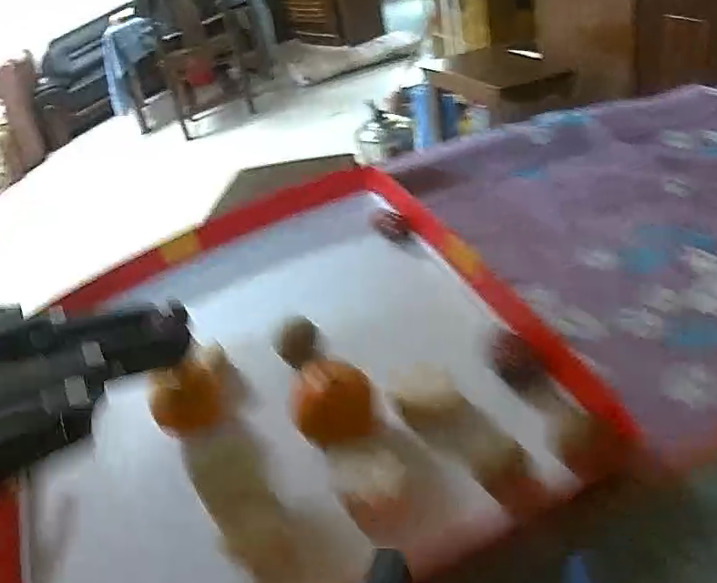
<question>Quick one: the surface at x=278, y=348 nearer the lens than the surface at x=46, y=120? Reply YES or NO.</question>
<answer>YES</answer>
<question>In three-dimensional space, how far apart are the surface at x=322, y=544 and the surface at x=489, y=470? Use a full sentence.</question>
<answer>Between the surface at x=322, y=544 and the surface at x=489, y=470, the distance is 2.7 inches.</answer>
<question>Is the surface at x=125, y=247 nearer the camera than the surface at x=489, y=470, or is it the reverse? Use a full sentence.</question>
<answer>Checking the surface at x=125, y=247 against the surface at x=489, y=470, the one with less depth is the surface at x=489, y=470.</answer>
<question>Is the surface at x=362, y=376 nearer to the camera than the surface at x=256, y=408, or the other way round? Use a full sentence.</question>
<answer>Of the surface at x=362, y=376 and the surface at x=256, y=408, the one nearer the lens is the surface at x=362, y=376.</answer>
